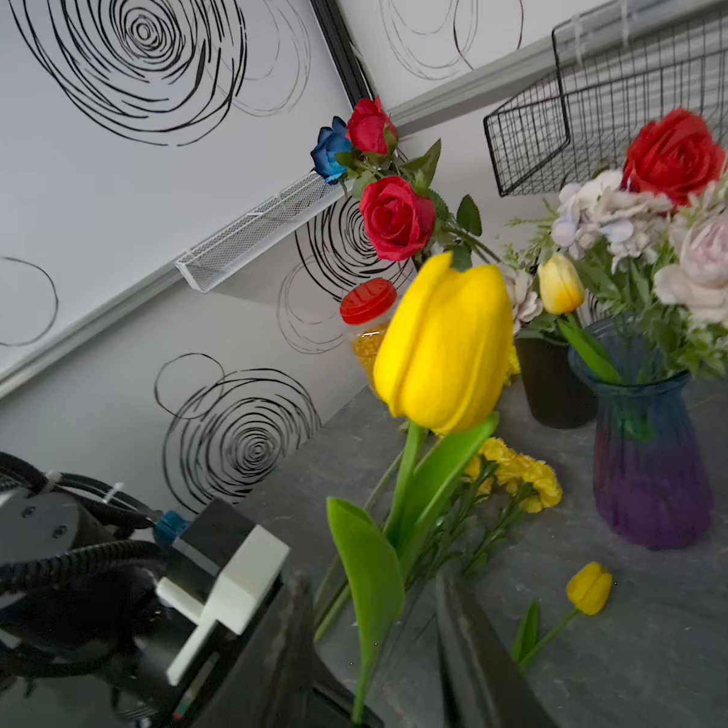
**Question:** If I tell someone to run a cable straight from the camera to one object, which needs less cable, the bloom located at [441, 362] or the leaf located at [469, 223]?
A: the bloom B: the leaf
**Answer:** A

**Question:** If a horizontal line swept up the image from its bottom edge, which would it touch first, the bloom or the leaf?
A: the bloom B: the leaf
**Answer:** A

